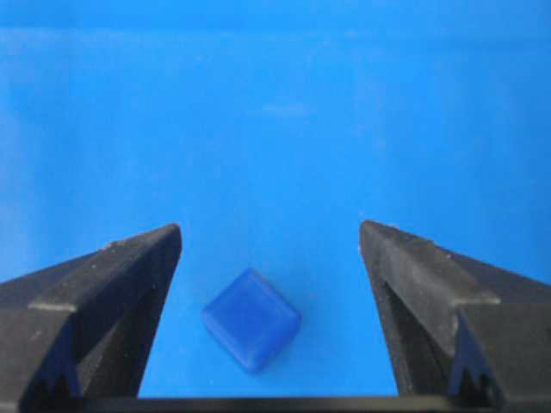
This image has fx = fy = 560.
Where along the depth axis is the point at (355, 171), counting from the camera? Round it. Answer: Roughly 0.36 meters.
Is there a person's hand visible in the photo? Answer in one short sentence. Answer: No, there is no person's hand in the photo.
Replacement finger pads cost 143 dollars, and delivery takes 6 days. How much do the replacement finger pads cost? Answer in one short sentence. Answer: The replacement finger pads cost 143 dollars.
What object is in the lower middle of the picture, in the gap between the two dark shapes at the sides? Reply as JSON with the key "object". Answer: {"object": "blue cube"}
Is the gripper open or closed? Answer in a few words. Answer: It is open.
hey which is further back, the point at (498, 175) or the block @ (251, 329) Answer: Probably the point at (498, 175).
